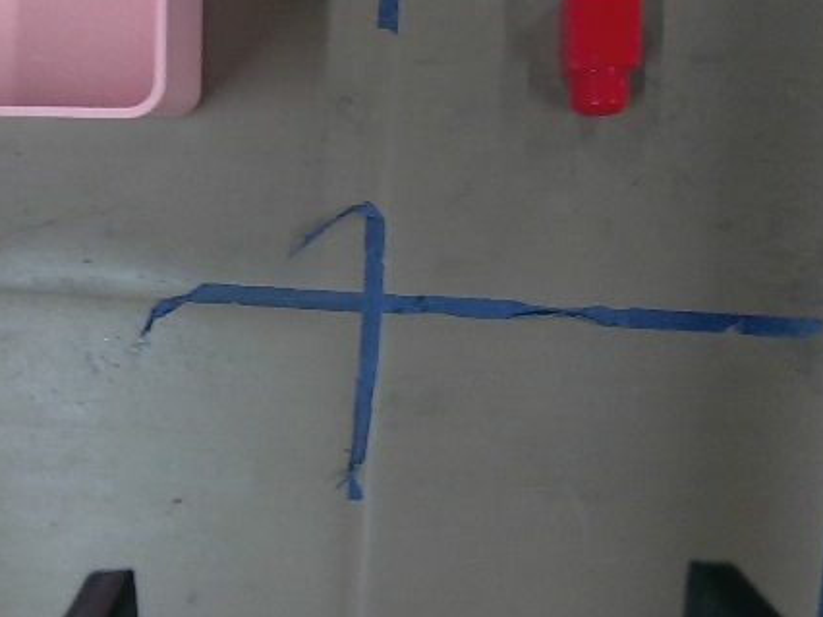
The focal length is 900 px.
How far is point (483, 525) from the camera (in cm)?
45.6
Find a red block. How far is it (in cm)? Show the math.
Location: (599, 12)
Edge pixels: (563, 49), (642, 49)
Size in the image = 642 - 563 = 79 px
Real size ≈ 3.4 cm
Depth = focal length * real size / size in the image = 900 * 3.4 / 79 = 38.7 cm
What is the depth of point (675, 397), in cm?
44.3
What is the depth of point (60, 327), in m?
0.47
